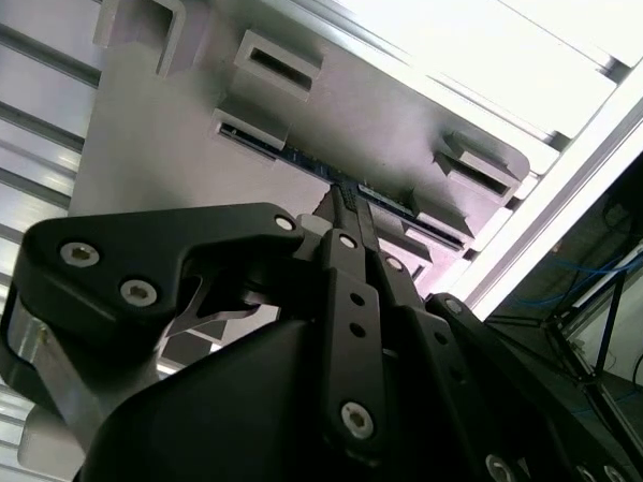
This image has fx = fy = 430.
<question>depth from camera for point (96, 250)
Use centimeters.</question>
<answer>approximately 7.8 centimeters</answer>
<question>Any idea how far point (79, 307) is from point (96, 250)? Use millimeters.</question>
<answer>approximately 13 millimeters</answer>
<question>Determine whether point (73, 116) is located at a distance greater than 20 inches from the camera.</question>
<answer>no</answer>
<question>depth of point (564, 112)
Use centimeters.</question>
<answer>approximately 21.6 centimeters</answer>
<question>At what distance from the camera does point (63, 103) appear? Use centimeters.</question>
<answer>approximately 21.8 centimeters</answer>
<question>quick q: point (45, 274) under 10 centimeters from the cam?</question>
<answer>yes</answer>
